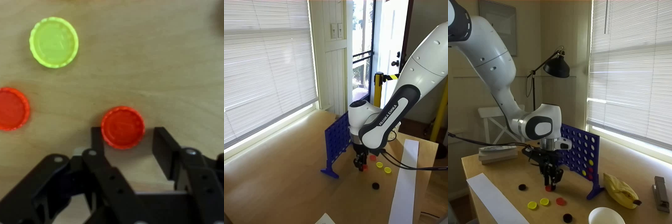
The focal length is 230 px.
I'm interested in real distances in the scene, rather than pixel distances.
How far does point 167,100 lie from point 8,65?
4.60 inches

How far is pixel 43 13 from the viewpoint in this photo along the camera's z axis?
149 millimetres

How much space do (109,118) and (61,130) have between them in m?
0.038

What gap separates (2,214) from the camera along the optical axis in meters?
0.079

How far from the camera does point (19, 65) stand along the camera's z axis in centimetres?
15.6

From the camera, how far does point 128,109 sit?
16.4 cm

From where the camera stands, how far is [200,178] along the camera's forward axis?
3.94 inches

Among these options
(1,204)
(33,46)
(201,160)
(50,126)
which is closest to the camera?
(1,204)

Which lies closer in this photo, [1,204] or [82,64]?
[1,204]

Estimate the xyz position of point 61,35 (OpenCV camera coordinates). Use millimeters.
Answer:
(-33, -51, 149)

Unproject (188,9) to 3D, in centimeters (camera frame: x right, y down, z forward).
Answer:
(4.9, -6.7, 15.5)

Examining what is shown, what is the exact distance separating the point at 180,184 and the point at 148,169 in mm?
65

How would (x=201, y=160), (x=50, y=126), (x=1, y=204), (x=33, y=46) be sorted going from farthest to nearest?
(x=50, y=126)
(x=33, y=46)
(x=201, y=160)
(x=1, y=204)

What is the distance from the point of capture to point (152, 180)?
0.186m

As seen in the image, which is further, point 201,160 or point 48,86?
point 48,86

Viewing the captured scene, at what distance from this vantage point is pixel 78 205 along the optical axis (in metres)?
0.190

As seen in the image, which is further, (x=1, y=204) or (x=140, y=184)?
(x=140, y=184)

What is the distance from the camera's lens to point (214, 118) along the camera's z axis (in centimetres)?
17.6

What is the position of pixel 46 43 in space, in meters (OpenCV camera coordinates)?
(-0.044, -0.046, 0.150)

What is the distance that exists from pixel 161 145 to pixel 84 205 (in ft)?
0.283

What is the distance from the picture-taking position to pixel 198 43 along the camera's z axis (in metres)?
0.161

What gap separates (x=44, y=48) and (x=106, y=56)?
43mm

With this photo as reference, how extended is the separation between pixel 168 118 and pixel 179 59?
4.3cm
